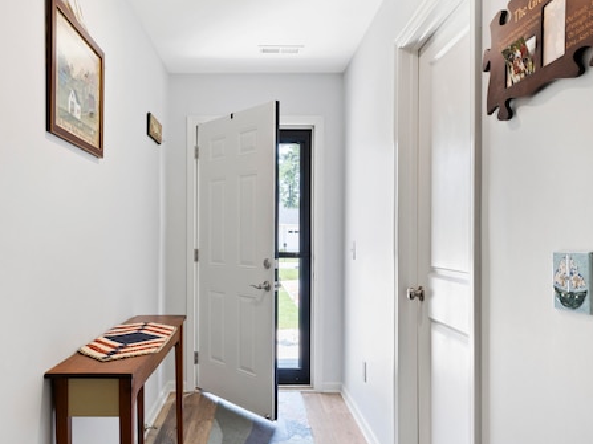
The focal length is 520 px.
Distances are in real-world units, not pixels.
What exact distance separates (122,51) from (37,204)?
4.34 feet

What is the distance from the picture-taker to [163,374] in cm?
381

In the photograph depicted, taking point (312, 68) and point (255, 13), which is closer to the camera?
point (255, 13)

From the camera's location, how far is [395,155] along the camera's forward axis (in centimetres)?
254

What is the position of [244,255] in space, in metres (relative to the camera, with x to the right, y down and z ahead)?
(-0.36, 0.23, 3.55)

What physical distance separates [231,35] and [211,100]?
853 mm

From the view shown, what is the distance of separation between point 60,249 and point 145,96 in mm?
1658

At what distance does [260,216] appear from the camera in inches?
136

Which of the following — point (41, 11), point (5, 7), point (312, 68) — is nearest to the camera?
point (5, 7)

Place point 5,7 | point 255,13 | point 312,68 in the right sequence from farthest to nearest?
1. point 312,68
2. point 255,13
3. point 5,7

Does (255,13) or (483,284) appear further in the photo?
(255,13)

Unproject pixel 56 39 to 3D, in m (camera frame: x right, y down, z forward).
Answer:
(-0.78, -0.60, 1.63)

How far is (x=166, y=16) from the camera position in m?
2.95

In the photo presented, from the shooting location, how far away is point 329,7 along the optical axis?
2.89 meters

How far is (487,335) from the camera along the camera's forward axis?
161 centimetres

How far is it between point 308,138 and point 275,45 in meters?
0.92

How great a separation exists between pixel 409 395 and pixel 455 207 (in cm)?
94

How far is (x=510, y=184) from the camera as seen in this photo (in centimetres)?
147

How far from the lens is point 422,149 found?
2.48m

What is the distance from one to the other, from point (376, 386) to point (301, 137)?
2.04 m

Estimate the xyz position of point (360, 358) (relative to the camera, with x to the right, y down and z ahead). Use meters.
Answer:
(0.40, 0.87, 3.41)

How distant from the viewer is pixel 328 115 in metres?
4.08
